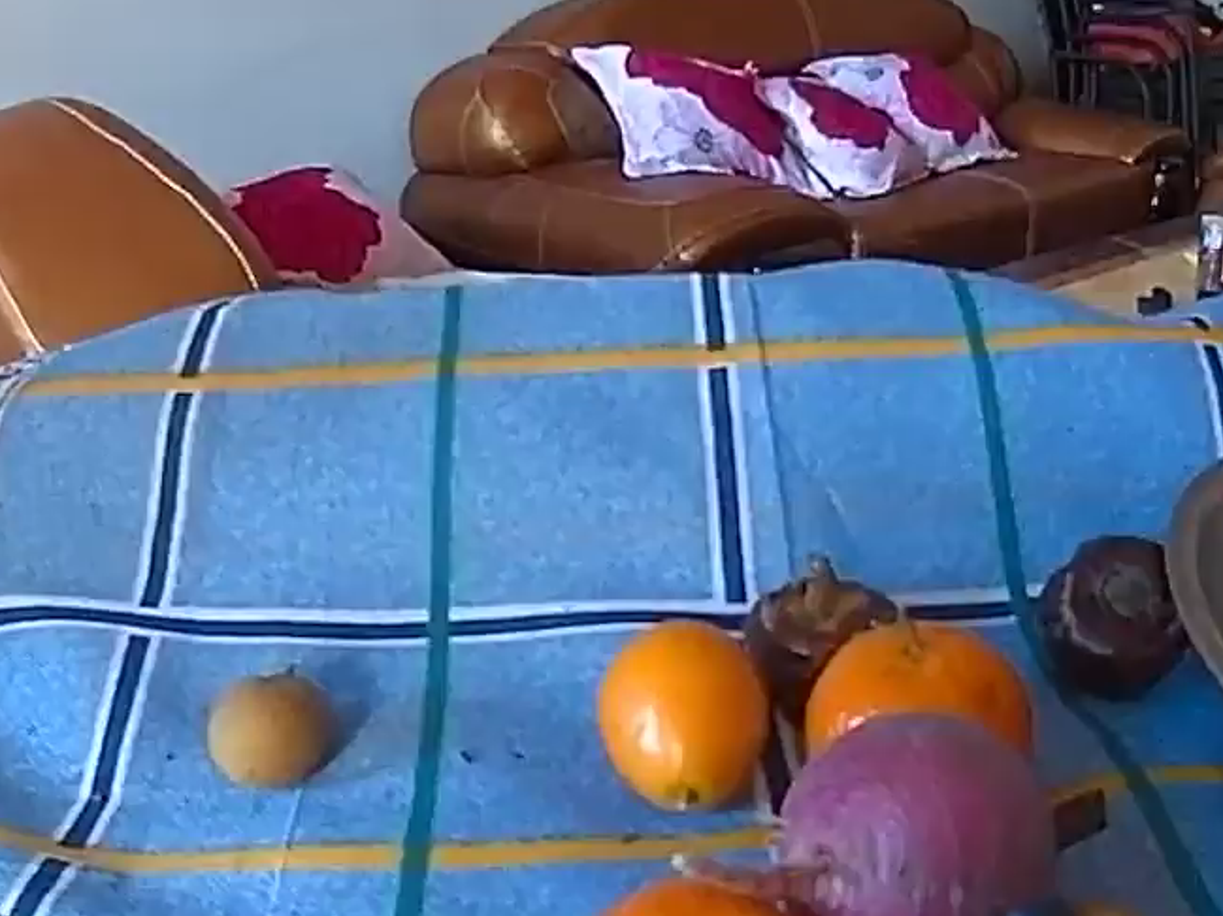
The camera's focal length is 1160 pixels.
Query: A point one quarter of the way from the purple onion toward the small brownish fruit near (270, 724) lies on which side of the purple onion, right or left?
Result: left
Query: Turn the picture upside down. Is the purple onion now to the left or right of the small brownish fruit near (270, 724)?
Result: left
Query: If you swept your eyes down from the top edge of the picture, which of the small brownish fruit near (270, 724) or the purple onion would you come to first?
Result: the small brownish fruit
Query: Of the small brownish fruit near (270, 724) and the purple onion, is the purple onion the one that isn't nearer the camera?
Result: no
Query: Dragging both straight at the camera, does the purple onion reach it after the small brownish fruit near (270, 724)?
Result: no
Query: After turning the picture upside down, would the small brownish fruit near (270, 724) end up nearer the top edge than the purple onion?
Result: no
